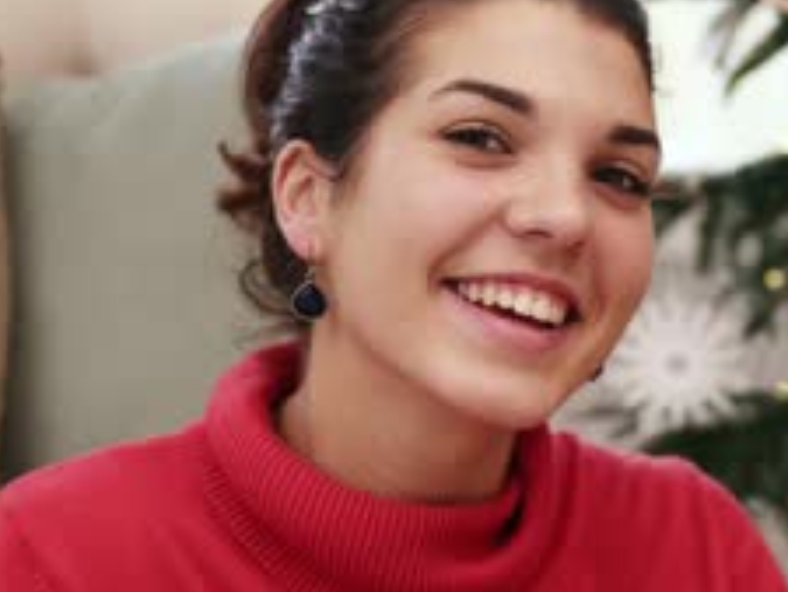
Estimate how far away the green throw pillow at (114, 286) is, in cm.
171.2
